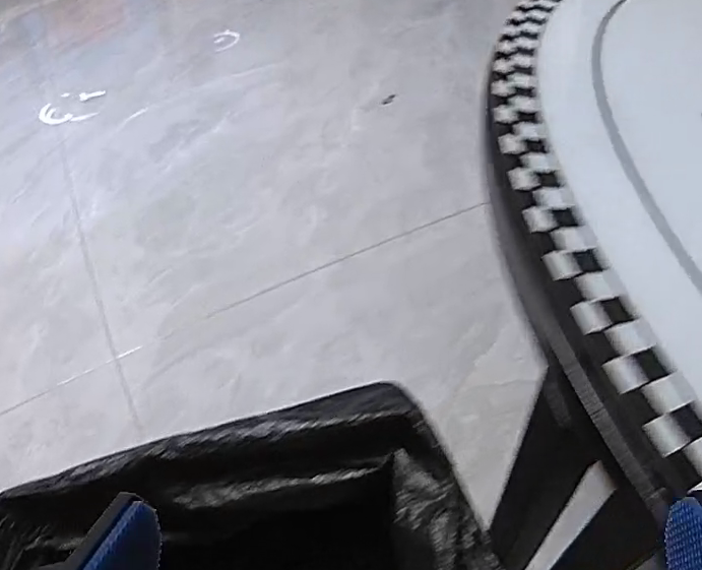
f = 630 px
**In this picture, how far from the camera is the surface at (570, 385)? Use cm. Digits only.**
19.0

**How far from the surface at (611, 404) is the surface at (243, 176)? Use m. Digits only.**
0.812

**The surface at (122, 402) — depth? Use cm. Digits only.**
67.0

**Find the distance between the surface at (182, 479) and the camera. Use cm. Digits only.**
37.7

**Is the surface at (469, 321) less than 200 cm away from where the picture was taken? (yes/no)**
yes

